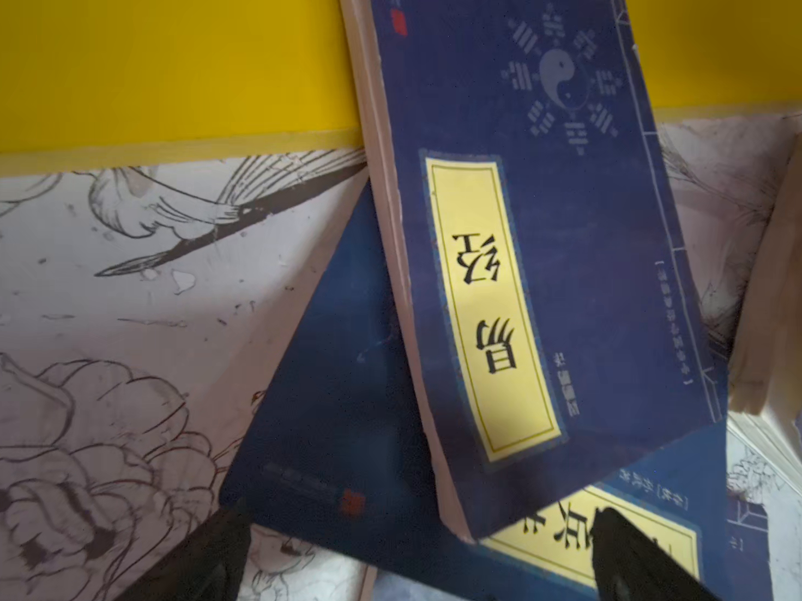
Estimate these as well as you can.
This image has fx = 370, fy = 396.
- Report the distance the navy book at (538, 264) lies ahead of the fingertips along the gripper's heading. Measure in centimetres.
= 6.3
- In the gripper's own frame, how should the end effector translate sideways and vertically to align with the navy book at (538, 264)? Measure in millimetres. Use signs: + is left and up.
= -42, 45
